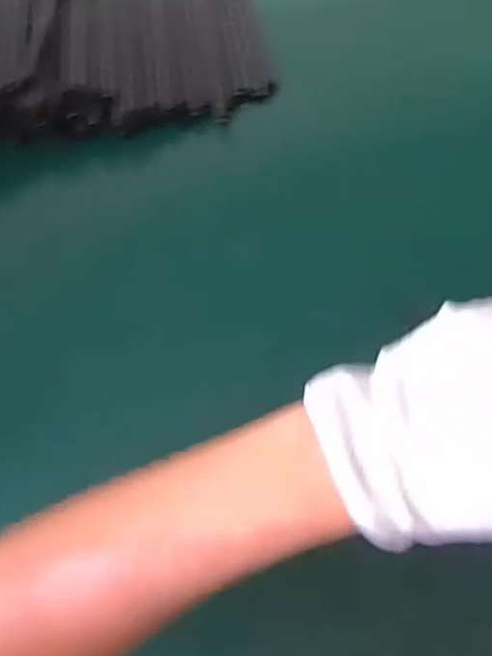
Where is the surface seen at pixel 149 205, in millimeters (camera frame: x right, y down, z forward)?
(-100, -130, 689)

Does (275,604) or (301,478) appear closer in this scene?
(301,478)

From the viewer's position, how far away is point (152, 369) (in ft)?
2.276

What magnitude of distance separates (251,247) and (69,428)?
0.279 m

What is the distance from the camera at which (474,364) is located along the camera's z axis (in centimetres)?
22.7

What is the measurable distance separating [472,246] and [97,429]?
46.1 cm

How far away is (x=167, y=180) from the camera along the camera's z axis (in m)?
0.700

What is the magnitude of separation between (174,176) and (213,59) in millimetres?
202

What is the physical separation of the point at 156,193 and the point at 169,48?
0.655 feet

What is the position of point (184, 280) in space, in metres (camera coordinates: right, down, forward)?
(-0.066, -0.054, 0.716)

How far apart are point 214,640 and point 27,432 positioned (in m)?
0.275

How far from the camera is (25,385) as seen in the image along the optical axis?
605mm

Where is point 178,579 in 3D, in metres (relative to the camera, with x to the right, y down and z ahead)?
(-0.023, 0.087, 0.247)

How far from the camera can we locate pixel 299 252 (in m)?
0.779

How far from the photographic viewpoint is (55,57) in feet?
1.637

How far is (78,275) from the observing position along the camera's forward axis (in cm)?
63.0

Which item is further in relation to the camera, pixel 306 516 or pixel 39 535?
pixel 39 535

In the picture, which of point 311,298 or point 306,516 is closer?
point 306,516

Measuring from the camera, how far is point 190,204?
723 millimetres

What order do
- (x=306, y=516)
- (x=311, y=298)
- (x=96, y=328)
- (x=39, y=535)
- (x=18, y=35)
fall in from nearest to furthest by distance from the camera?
(x=306, y=516), (x=39, y=535), (x=18, y=35), (x=96, y=328), (x=311, y=298)

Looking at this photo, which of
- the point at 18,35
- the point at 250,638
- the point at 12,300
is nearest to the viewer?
the point at 250,638

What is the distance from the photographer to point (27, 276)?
0.593 m

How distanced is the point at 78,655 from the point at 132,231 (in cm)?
48.1
